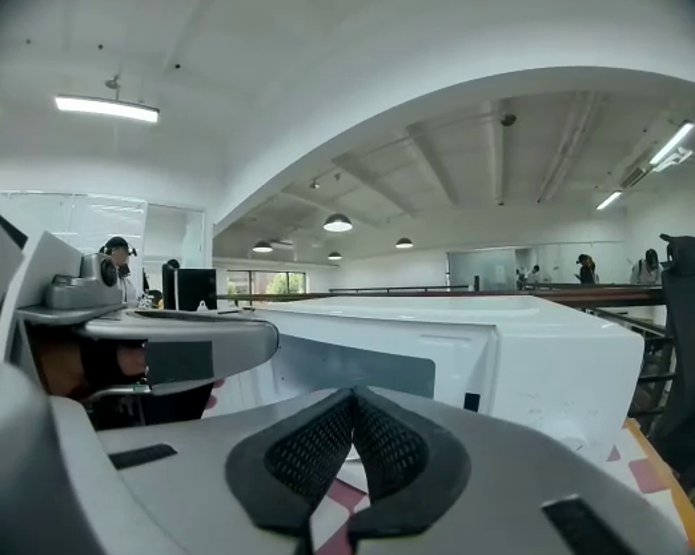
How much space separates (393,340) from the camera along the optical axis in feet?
0.556

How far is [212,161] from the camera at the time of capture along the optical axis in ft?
9.046

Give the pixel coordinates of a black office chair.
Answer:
(685, 337)

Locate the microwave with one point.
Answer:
[559, 362]

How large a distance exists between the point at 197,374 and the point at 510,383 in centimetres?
17.7

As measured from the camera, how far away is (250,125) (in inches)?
91.75

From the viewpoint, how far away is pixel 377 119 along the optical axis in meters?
1.186

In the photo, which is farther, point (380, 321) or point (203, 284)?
point (203, 284)

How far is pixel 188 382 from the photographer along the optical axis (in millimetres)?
78

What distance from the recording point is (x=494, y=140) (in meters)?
2.607

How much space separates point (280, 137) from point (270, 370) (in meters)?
2.320

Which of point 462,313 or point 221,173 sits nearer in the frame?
point 462,313

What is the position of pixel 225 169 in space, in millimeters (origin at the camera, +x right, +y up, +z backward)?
(-2016, 1798, -2859)

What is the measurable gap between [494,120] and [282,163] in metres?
3.079

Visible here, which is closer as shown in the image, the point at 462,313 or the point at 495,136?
the point at 462,313

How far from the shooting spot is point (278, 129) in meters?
1.879

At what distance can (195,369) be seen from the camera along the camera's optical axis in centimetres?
8.1

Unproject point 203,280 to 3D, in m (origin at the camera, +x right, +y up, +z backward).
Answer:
(-1.275, -0.012, -1.571)

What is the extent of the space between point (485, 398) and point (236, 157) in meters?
3.580
